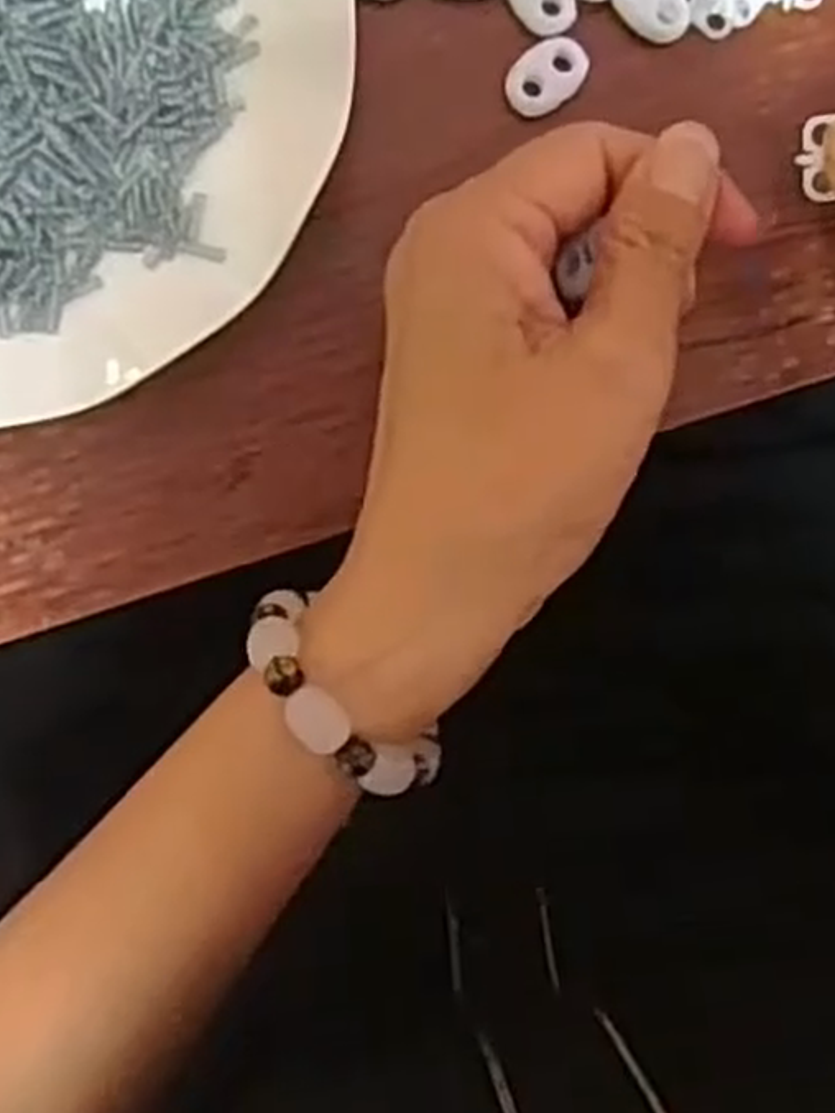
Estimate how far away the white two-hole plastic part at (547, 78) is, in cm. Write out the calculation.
Edges: (579, 43), (512, 110)
Physical size ≈ 2.5 cm
Apparent size = sqrt((579 - 512)^2 + (110 - 43)^2) = 95 px
Focal length ≈ 1250 px
Depth = focal length * physical size / apparent size = 1250 * 2.5 / 95 = 32.9 cm
